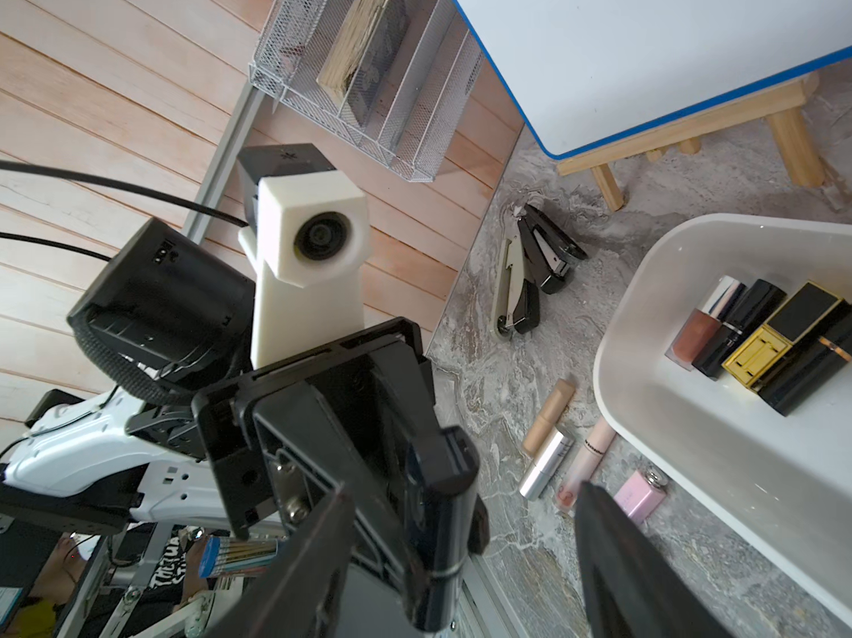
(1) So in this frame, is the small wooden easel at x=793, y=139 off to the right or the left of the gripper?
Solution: Right.
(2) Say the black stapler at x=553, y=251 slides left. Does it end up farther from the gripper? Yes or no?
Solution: No.
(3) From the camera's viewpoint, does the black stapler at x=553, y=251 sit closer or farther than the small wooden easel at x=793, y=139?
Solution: Farther.
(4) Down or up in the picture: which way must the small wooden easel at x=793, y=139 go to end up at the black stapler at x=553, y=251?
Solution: Down.
